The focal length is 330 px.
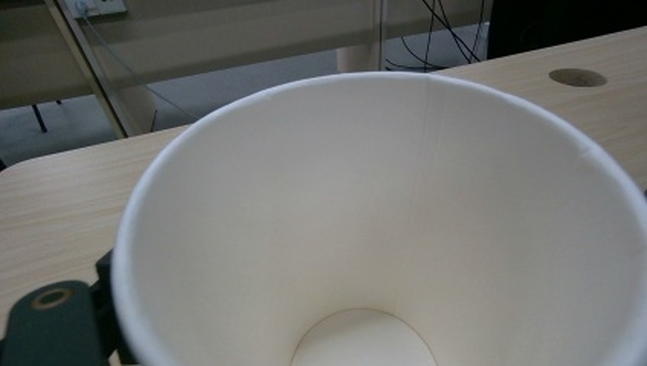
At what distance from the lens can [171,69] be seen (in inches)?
54.38

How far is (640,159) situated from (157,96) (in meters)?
1.839

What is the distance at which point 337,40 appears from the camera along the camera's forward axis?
1.491 meters

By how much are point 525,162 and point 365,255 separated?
8.9 cm

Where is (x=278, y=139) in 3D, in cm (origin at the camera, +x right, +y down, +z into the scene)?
(-1.5, -1.5, 11.1)

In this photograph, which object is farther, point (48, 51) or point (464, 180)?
point (48, 51)

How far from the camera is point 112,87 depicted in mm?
1337

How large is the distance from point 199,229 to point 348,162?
0.205ft

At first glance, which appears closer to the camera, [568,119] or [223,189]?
[223,189]

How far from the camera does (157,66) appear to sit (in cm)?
135.6

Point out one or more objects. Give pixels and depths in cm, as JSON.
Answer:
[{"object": "cup", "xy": [382, 229], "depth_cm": 14.8}]

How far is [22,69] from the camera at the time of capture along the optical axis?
4.007 feet

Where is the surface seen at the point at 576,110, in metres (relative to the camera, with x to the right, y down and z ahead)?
(0.221, -0.064, 0.287)

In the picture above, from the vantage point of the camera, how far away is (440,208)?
12.4 cm

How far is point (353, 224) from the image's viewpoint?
0.483 ft

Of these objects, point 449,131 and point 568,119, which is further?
point 568,119

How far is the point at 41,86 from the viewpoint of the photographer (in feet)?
4.160

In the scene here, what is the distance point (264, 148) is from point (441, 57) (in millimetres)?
1826
